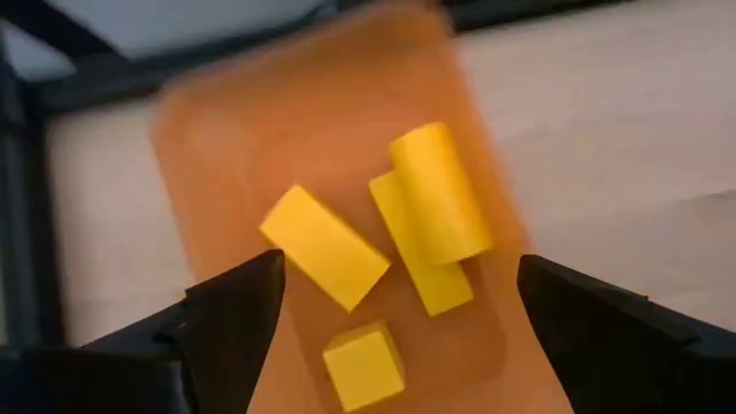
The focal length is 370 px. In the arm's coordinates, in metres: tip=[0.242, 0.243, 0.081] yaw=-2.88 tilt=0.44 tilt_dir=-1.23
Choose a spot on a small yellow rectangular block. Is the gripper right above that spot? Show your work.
Small yellow rectangular block: pixel (361, 357)
Where the gripper would land: (397, 261)
Offset right in the image ≈ -0.016 m
Offset up in the image ≈ -0.041 m
Image right, in the arm's axes = (cos(yaw), sin(yaw)) = (cos(-2.88), sin(-2.88)) = (-0.966, -0.259)
Image up, in the arm's axes = (-sin(yaw), cos(yaw)) = (0.259, -0.966)
Move = offset right × image right + offset up × image up = -0.016 × (-0.966, -0.259) + (-0.041) × (0.259, -0.966) = (0.005, 0.044) m
Goal = tip + move = (0.242, 0.243) + (0.005, 0.044) = (0.247, 0.287) m
Length of the move = √(0.005² + 0.044²) = 0.044 m
Lined up (within 0.02 m)? 0.044 ≥ 0.02, so no
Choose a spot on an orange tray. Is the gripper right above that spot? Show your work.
Orange tray: pixel (290, 116)
Where the gripper would land: (397, 261)
Offset right in the image ≈ -0.059 m
Offset up in the image ≈ 0.081 m
Image right, in the arm's axes = (cos(yaw), sin(yaw)) = (cos(-2.88), sin(-2.88)) = (-0.966, -0.259)
Image up, in the arm's axes = (-sin(yaw), cos(yaw)) = (0.259, -0.966)
Move = offset right × image right + offset up × image up = -0.059 × (-0.966, -0.259) + 0.081 × (0.259, -0.966) = (0.078, -0.063) m
Goal = tip + move = (0.242, 0.243) + (0.078, -0.063) = (0.320, 0.180) m
Length of the move = √(0.078² + (-0.063)²) = 0.100 m
Lined up (within 0.02 m)? 0.100 ≥ 0.02, so no
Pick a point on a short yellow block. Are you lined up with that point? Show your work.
Short yellow block: pixel (451, 223)
Where the gripper would land: (397, 261)
Offset right in the image ≈ 0.021 m
Offset up in the image ≈ 0.017 m
Image right, in the arm's axes = (cos(yaw), sin(yaw)) = (cos(-2.88), sin(-2.88)) = (-0.966, -0.259)
Image up, in the arm's axes = (-sin(yaw), cos(yaw)) = (0.259, -0.966)
Move = offset right × image right + offset up × image up = 0.021 × (-0.966, -0.259) + 0.017 × (0.259, -0.966) = (-0.016, -0.022) m
Goal = tip + move = (0.242, 0.243) + (-0.016, -0.022) = (0.226, 0.221) m
Length of the move = √((-0.016)² + (-0.022)²) = 0.027 m
Lined up (within 0.02 m)? 0.027 ≥ 0.02, so no
